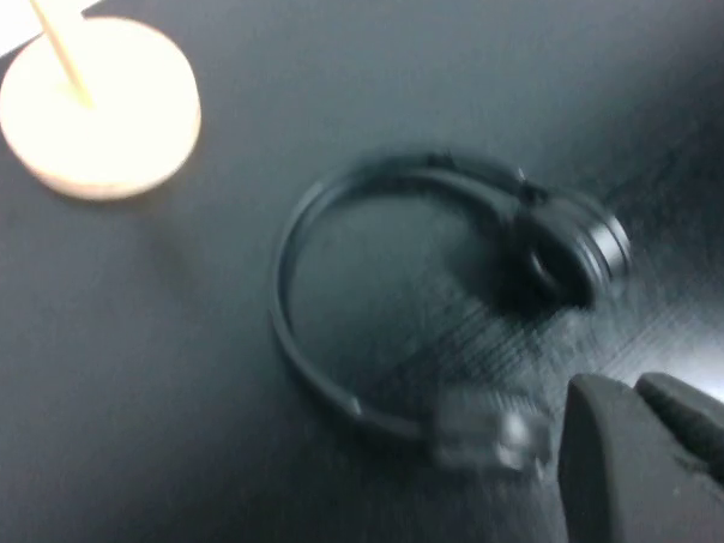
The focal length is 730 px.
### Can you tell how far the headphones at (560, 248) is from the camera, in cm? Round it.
35 cm

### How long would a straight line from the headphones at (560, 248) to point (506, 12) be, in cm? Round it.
19 cm

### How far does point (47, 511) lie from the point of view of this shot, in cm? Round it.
35 cm

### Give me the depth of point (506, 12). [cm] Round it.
46 cm

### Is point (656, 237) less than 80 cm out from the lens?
Yep

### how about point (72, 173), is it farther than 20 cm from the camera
Yep

